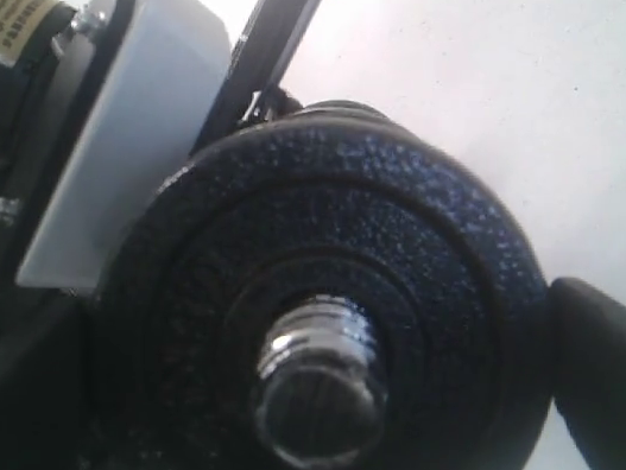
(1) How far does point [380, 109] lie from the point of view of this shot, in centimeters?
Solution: around 46.0 cm
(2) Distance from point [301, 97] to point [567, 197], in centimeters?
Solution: around 25.7 cm
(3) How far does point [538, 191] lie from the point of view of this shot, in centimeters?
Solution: around 36.4 cm
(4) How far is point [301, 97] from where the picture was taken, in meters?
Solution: around 0.523 m
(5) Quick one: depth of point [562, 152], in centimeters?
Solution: around 35.9 cm
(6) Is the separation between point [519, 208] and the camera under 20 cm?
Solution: no
